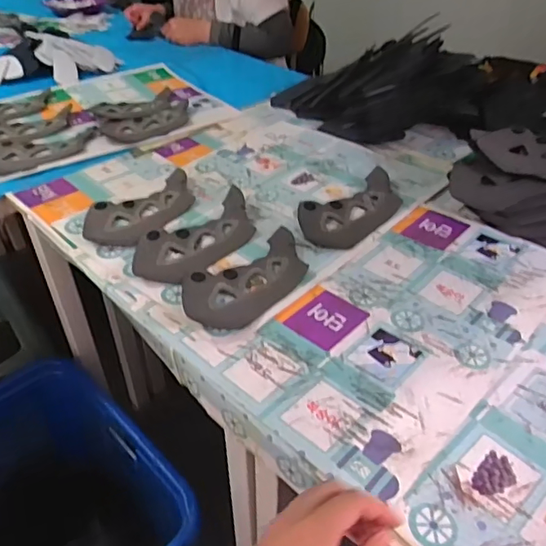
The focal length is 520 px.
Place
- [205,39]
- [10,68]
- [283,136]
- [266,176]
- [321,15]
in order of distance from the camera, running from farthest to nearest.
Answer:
[321,15], [205,39], [10,68], [283,136], [266,176]

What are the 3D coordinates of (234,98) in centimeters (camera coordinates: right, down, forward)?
(-9.1, -41.4, 124.5)

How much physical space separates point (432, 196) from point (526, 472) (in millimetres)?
494

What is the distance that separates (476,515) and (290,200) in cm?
54.5

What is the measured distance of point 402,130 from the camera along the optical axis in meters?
1.056

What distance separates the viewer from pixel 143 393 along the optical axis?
1466 mm

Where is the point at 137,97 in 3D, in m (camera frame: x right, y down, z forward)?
(-0.318, -0.412, 1.234)

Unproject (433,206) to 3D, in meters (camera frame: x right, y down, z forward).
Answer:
(0.270, -0.112, 0.882)

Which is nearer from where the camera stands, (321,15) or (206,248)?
(206,248)

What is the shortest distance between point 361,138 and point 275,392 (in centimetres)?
68.1

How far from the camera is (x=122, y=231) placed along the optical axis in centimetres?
79.3

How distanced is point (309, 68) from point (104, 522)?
177.1 centimetres

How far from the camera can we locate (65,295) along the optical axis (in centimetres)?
104.2

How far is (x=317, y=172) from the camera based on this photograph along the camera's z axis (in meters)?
0.948

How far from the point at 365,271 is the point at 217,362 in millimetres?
255

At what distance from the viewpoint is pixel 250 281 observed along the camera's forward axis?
2.306 ft

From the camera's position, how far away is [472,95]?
3.517ft

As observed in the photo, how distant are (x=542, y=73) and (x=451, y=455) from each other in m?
1.379

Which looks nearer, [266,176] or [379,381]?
[379,381]

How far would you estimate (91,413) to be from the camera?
43.26 inches

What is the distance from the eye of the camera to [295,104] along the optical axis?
1.195 metres

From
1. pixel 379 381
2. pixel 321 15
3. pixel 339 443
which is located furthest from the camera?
pixel 321 15
